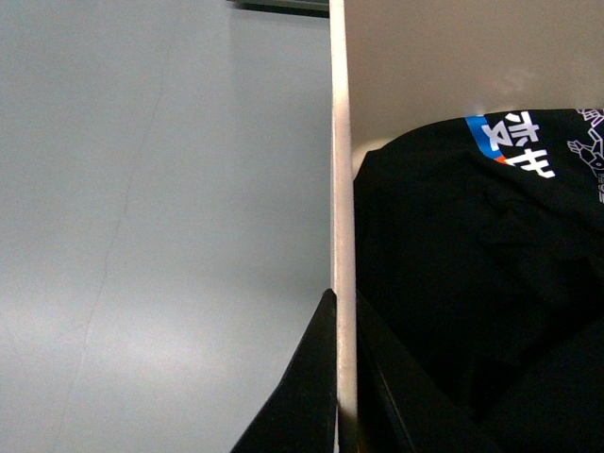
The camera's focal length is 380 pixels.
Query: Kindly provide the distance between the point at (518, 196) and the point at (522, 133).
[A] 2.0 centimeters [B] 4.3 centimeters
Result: [B] 4.3 centimeters
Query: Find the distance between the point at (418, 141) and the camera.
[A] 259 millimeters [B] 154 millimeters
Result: [A] 259 millimeters
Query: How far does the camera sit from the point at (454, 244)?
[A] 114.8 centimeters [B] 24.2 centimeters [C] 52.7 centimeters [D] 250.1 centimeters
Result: [B] 24.2 centimeters
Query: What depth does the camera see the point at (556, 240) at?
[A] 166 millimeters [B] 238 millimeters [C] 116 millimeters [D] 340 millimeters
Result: [B] 238 millimeters
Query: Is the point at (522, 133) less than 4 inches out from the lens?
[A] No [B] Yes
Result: [A] No
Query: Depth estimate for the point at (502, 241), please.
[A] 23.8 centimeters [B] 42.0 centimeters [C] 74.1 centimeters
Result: [A] 23.8 centimeters
